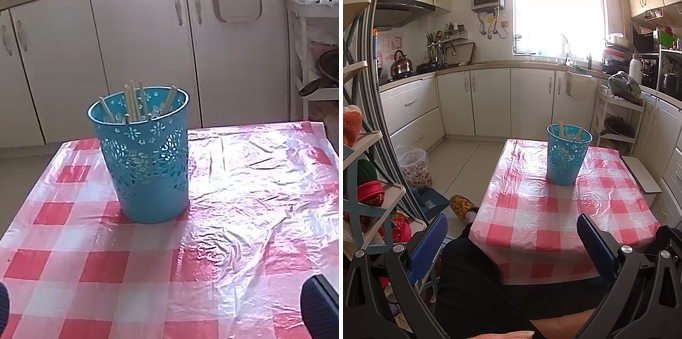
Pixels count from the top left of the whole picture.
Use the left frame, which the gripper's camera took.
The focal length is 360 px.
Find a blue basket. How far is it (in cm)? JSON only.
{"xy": [144, 165], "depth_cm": 44.4}
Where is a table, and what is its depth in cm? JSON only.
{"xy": [214, 270], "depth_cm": 40.7}
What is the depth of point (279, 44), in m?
1.251
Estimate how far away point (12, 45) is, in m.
1.413
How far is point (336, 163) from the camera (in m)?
0.552
